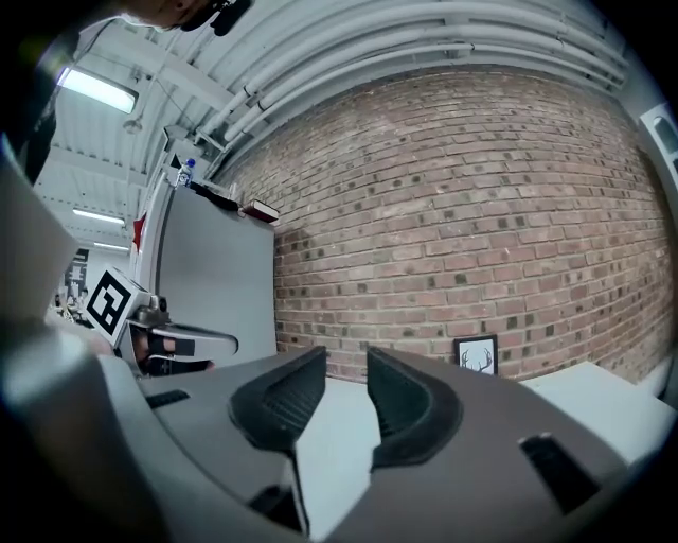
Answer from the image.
**Question:** Along the viewing direction, how far away is the red brick wall near (456, 192) (inches)? Leave out the unit.
**Answer:** 19.9

**Question:** Along the viewing direction, how far away is the spot at pixel (404, 251) (inches)? Leave out the unit.
**Answer:** 22.7

**Question:** Along the viewing direction, how far away is the spot at pixel (257, 302) (inches)? Leave out the unit.
**Answer:** 25.9

**Question:** Along the viewing direction, how far away is the spot at pixel (430, 317) (inches)? Leave out the unit.
**Answer:** 20.4

**Question:** Along the viewing direction, how far away is the spot at pixel (198, 252) (inches)? Leave out the unit.
**Answer:** 17.1

**Question:** Along the viewing direction, how far away is the spot at pixel (259, 209) (inches)? Leave out the unit.
**Answer:** 24.6

